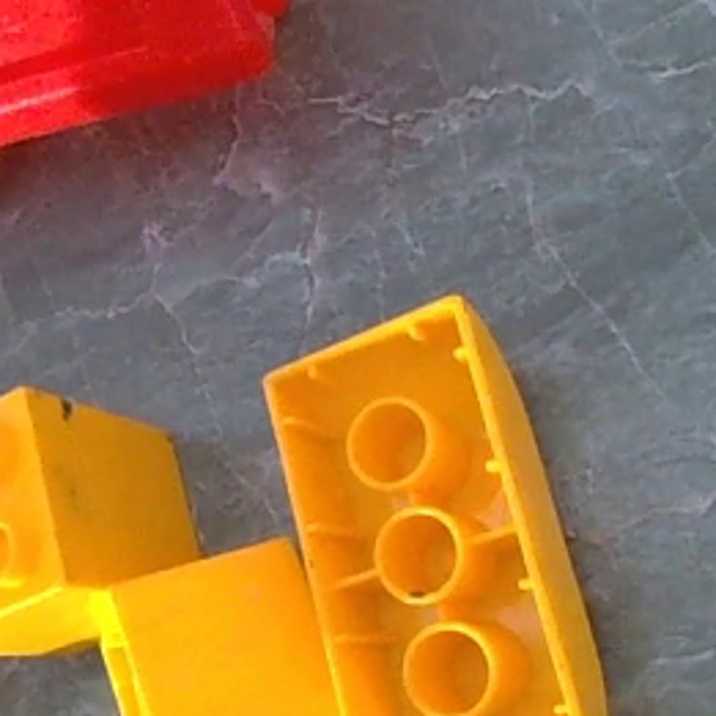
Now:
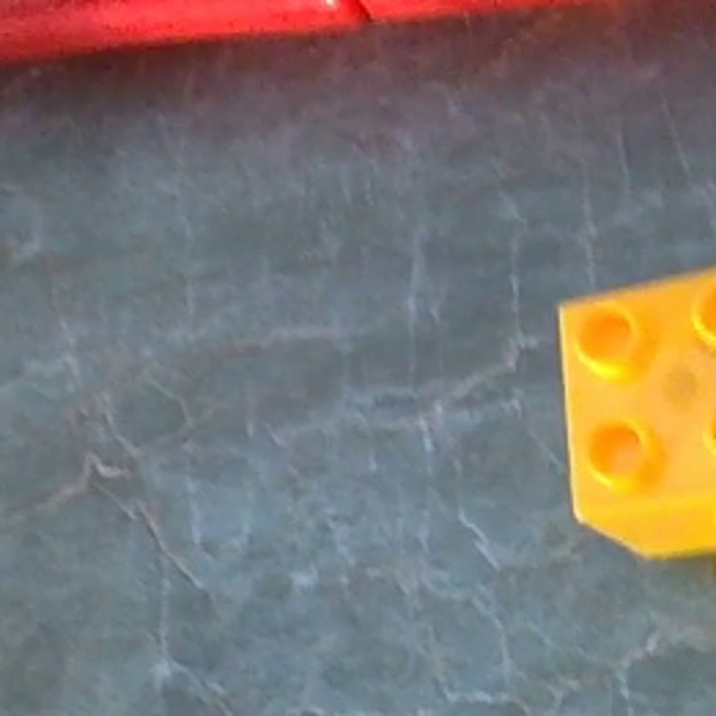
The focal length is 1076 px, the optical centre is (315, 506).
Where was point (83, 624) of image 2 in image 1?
out of view
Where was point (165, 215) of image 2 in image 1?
out of view
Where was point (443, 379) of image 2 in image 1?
out of view
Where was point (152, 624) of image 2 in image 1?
out of view
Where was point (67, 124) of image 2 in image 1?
out of view
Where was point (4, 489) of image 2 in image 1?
out of view
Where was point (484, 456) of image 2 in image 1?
out of view
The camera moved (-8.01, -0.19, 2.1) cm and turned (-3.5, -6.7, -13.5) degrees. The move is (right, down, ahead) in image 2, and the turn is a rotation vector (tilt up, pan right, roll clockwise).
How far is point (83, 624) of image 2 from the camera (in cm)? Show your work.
Same point in image 1: out of view, so can't triangulate
Depth by eye ≈ 24.4 cm
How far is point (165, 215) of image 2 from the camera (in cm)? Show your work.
Same point in image 1: out of view, so can't triangulate
Depth by eye ≈ 25.4 cm
